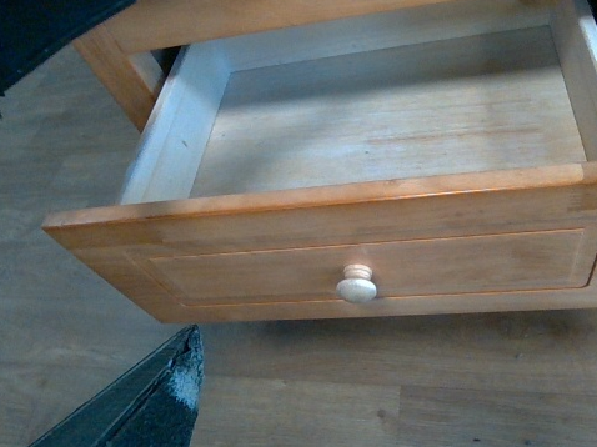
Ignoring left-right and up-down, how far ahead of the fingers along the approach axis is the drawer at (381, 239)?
~167 millimeters

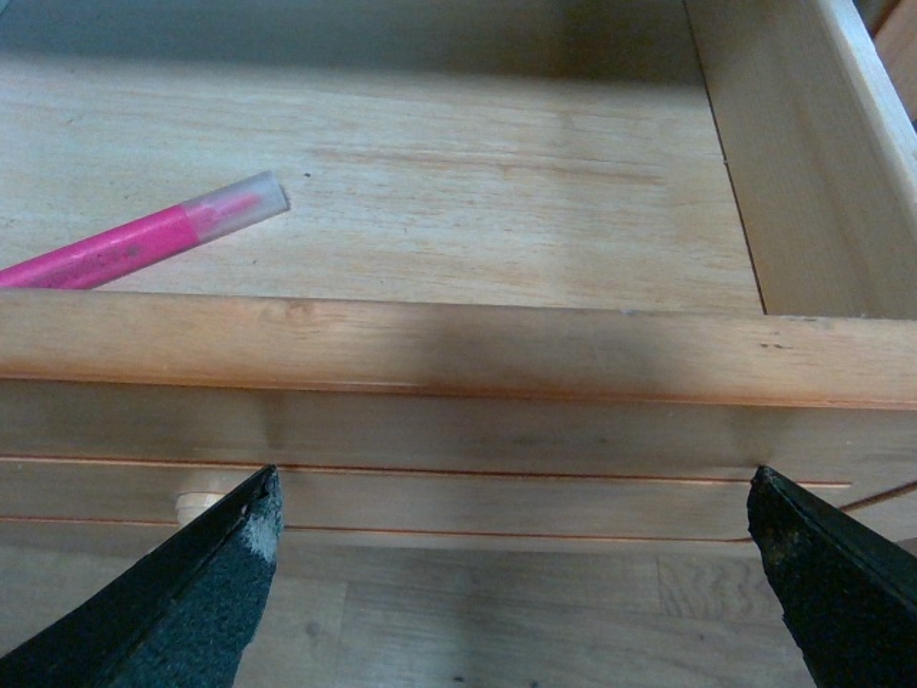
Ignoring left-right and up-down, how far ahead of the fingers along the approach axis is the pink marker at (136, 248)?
~118 millimeters

